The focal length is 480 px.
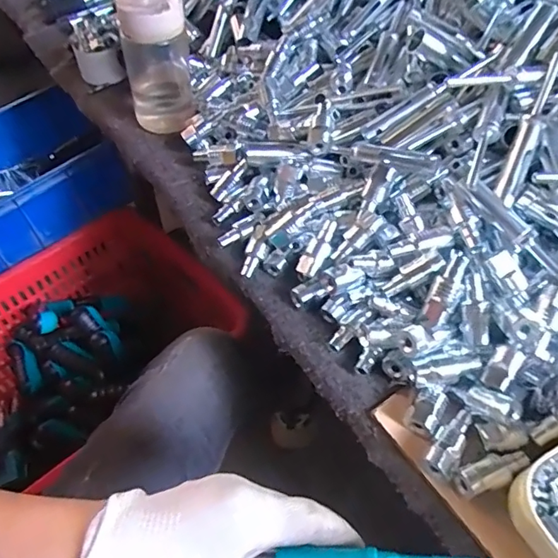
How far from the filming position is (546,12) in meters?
0.41

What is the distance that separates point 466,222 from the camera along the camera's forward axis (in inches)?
14.80

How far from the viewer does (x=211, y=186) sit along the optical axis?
50.1cm

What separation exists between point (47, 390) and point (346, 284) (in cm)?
66.9

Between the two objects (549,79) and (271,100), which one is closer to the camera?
(549,79)

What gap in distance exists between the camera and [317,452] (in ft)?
3.06

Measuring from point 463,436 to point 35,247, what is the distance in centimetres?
81.2

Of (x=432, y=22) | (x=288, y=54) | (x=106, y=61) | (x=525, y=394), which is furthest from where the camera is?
(x=106, y=61)

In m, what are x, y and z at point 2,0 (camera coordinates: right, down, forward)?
(-0.526, -0.529, 0.864)

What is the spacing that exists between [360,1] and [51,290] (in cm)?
71.4

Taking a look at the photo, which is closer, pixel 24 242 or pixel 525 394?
pixel 525 394

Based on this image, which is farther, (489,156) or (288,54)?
(288,54)

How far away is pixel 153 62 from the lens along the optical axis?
543 millimetres

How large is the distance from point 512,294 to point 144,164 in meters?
0.40

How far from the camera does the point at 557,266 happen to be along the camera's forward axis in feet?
1.22

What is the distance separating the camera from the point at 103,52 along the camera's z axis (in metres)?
0.60

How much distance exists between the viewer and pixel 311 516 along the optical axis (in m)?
0.28

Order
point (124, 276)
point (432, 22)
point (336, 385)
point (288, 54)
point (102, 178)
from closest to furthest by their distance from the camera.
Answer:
point (336, 385)
point (432, 22)
point (288, 54)
point (102, 178)
point (124, 276)

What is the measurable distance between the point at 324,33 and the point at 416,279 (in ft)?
1.09

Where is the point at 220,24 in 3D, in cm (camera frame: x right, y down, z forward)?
(-7.6, -33.2, 60.7)

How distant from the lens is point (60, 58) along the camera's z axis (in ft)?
2.24

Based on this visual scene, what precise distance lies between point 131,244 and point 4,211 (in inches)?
10.04

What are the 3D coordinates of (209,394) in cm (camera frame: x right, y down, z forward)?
(-7.7, 12.6, 52.8)
